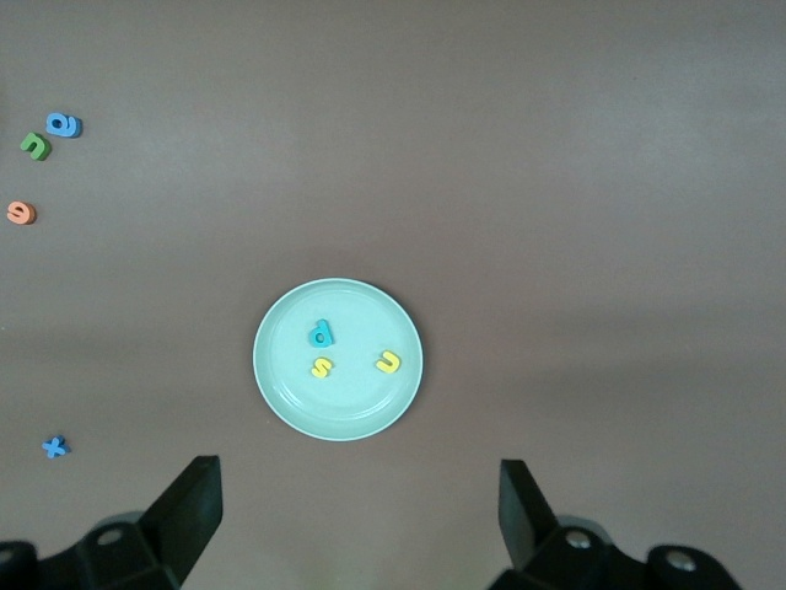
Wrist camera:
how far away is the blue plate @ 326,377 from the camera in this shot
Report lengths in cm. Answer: Around 58.1 centimeters.
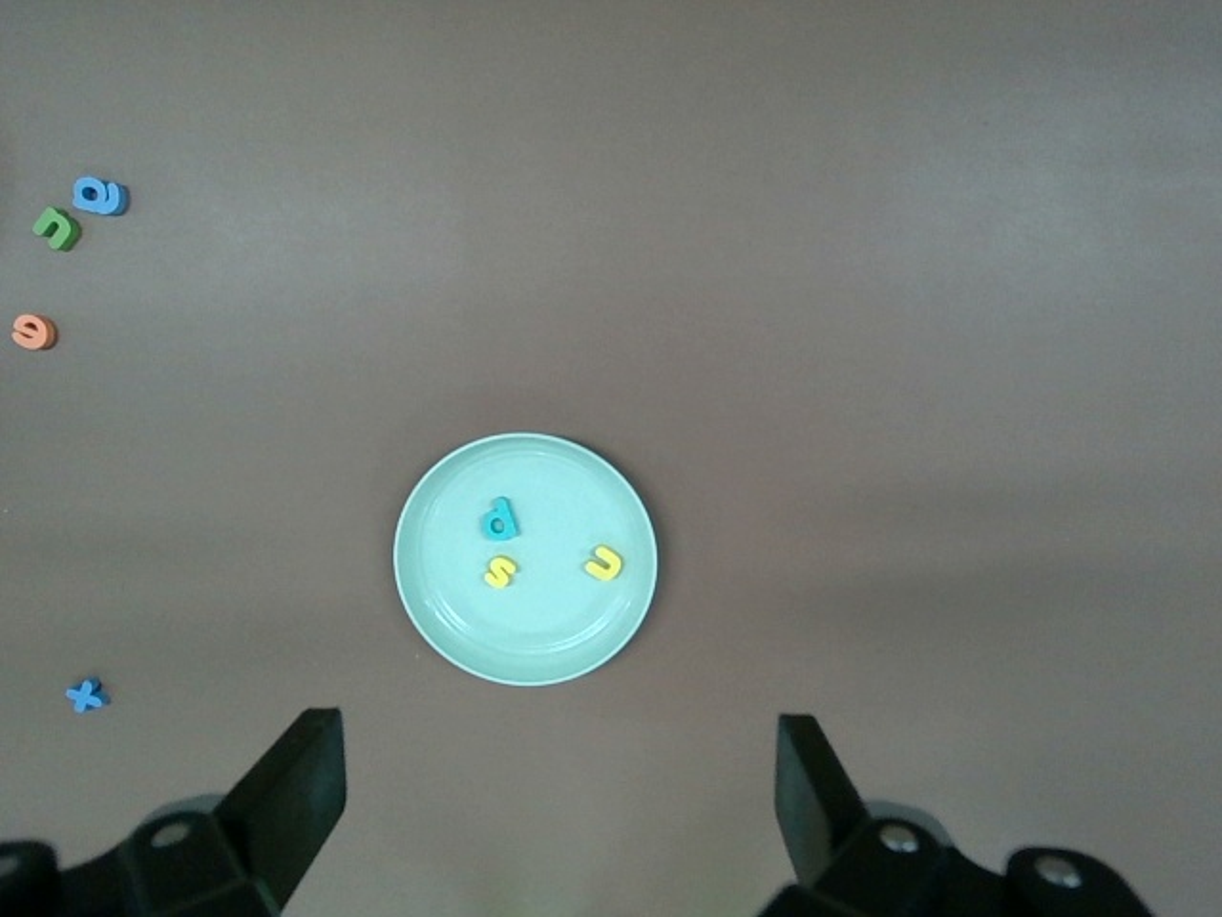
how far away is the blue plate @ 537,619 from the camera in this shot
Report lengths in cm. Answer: Around 58.6 centimeters.
